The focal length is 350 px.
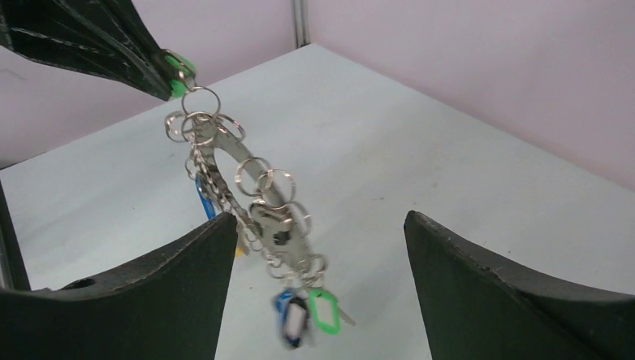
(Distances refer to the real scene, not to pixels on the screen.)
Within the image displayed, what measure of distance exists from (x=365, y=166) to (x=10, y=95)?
0.630 m

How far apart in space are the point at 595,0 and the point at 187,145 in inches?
24.94

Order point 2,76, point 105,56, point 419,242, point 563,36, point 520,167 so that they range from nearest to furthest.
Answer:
point 419,242, point 105,56, point 563,36, point 520,167, point 2,76

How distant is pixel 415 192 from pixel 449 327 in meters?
0.427

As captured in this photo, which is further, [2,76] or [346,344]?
[2,76]

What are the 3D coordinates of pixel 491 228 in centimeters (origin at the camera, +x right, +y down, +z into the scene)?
(23.1, 6.5, 45.9)

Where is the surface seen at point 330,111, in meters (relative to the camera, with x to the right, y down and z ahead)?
(0.026, -0.132, 0.674)

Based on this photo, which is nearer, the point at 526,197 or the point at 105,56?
the point at 105,56

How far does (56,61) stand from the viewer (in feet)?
0.624

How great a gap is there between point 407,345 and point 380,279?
80 millimetres

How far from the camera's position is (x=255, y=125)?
65.4 centimetres

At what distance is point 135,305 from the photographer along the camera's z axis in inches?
2.74

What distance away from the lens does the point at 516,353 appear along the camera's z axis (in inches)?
2.63

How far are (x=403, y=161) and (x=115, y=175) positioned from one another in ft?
1.549

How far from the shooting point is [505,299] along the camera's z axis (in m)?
0.070

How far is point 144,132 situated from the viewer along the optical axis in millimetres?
656

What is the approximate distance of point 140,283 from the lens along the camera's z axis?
75 mm

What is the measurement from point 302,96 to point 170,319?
0.665 metres

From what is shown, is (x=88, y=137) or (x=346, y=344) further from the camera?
(x=88, y=137)

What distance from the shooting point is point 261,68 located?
81.1 cm

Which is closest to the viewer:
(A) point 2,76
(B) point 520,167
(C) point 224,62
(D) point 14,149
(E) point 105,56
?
(E) point 105,56

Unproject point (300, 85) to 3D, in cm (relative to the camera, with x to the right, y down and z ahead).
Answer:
(-3.7, -20.1, 74.7)

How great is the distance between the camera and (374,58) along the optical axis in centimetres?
77.0
